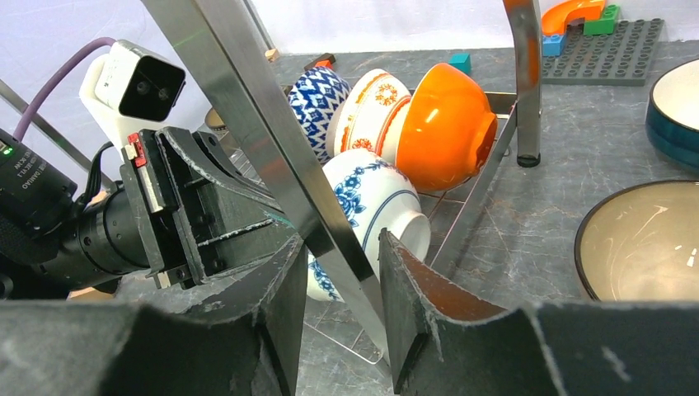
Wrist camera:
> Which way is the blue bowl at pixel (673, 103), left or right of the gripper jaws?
right
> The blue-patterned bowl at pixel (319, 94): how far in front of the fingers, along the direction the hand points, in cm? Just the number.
22.9
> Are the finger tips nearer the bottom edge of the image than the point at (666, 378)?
No.
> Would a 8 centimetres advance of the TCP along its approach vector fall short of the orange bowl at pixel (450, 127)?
Yes.
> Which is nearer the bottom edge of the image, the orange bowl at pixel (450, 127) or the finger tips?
The finger tips.
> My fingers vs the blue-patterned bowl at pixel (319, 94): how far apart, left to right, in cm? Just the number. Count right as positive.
-2.7
